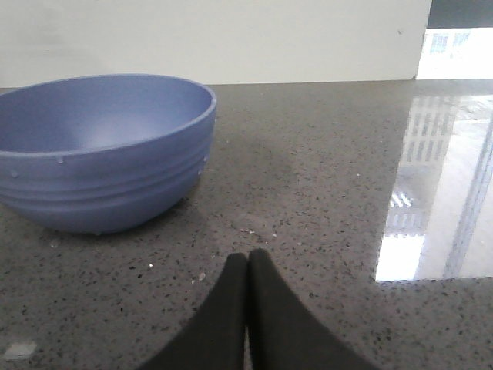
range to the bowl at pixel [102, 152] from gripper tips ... 10 centimetres
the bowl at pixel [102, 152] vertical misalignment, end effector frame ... up 2 centimetres
